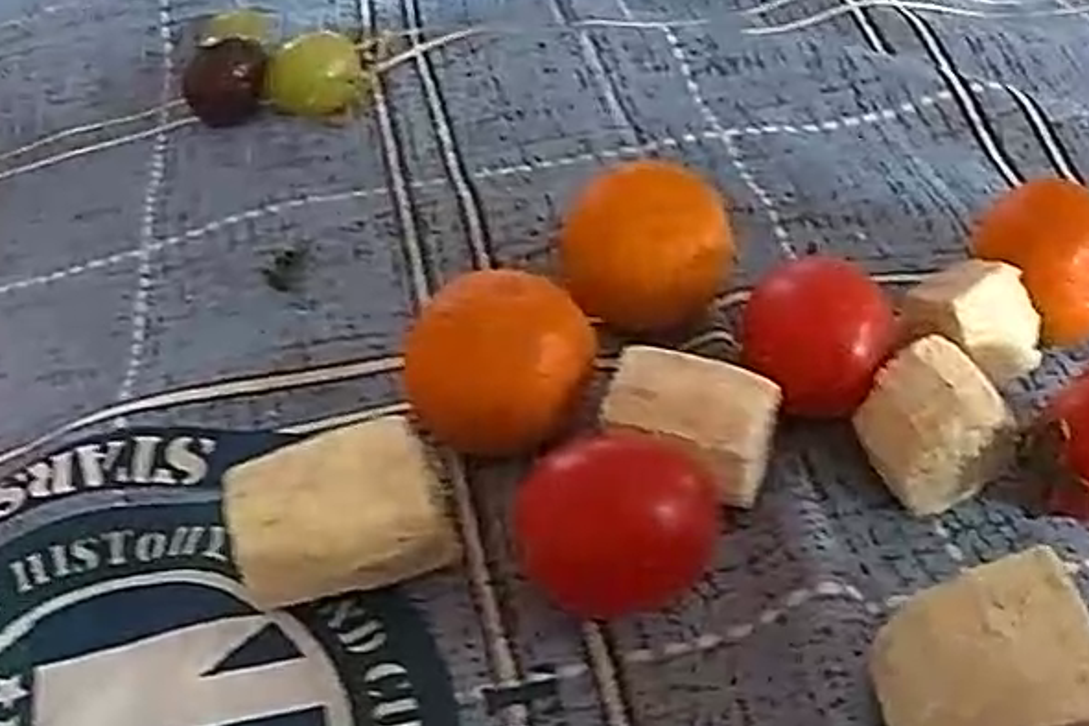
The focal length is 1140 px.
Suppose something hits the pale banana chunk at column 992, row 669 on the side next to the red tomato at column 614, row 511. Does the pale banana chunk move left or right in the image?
right
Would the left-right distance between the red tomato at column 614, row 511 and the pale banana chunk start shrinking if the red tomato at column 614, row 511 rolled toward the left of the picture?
no
